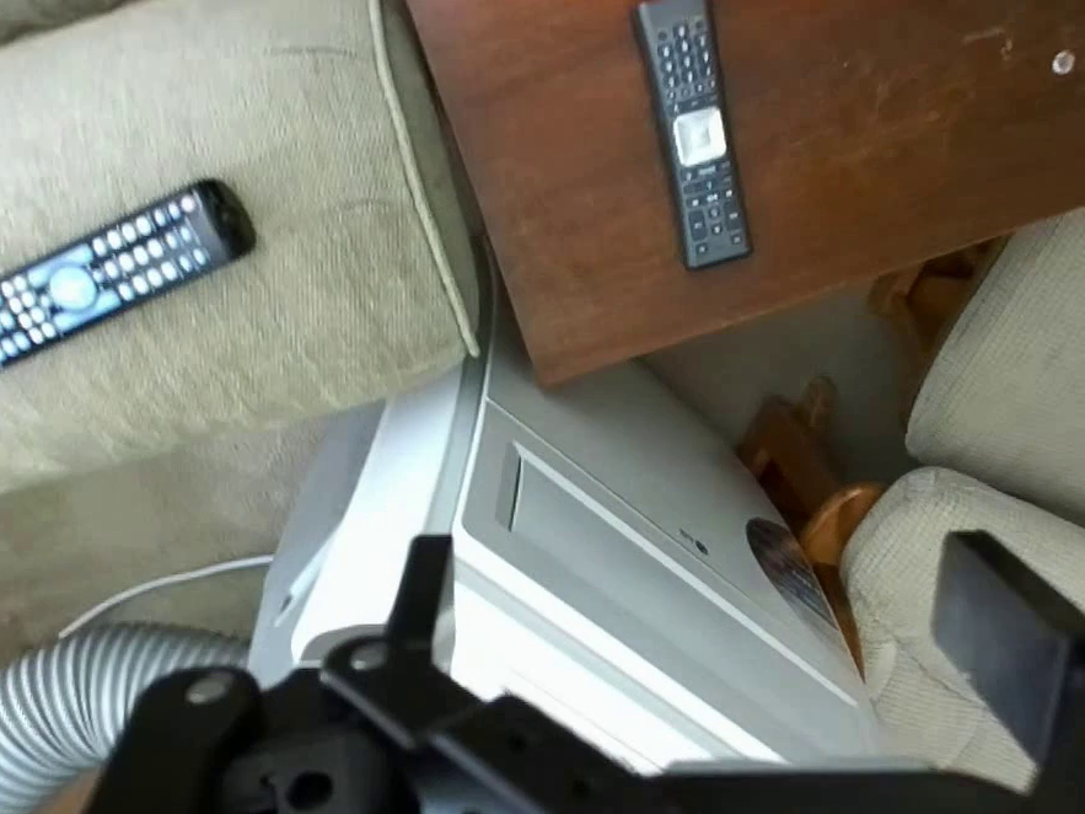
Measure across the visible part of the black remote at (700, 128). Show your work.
Real span: about 4.7 cm
Endpoints: (660, 137), (726, 123)
Span in pixels = sqrt((726 - 660)^2 + (137 - 123)^2) = 67 px
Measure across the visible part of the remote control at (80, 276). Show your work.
Real span: about 4.5 cm
Endpoints: (66, 245), (101, 320)
Span in pixels = sqrt((101 - 66)^2 + (320 - 245)^2) = 83 px
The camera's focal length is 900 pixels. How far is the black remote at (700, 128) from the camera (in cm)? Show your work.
Depth = focal length * real span / span in pixels = 900 * 4.7 / 67 = 63.1 cm
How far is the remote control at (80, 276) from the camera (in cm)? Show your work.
Depth = focal length * real span / span in pixels = 900 * 4.5 / 83 = 48.8 cm
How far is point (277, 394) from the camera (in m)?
0.586
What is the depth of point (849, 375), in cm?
135.1
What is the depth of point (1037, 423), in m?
0.984
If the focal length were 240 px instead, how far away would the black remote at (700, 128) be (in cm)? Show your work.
Depth = focal length * real span / span in pixels = 240 * 4.7 / 67 = 16.8 cm
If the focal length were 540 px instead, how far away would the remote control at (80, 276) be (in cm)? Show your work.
Depth = focal length * real span / span in pixels = 540 * 4.5 / 83 = 29.3 cm
